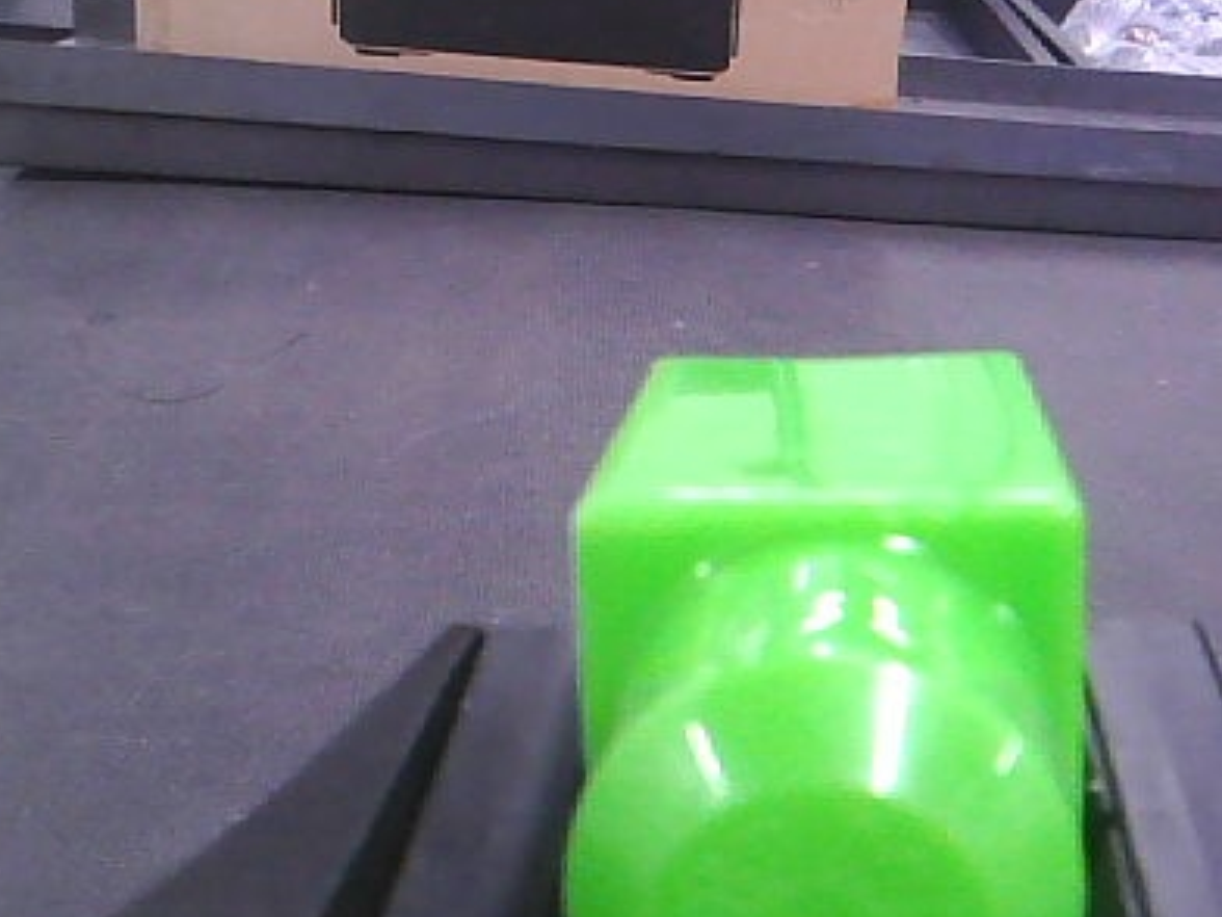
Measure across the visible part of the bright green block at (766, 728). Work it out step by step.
Actual size: about 2.9 cm
Endpoints: (581, 728), (1086, 728)
Apparent size = 1086 - 581 = 505 px
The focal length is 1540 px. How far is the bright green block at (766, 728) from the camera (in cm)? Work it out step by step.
Depth = focal length * actual size / apparent size = 1540 * 2.9 / 505 = 8.8 cm
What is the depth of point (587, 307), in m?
0.82
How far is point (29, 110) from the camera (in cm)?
87.8
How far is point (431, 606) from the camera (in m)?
0.58
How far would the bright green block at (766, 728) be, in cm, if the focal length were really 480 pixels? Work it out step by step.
Depth = focal length * actual size / apparent size = 480 * 2.9 / 505 = 2.8 cm
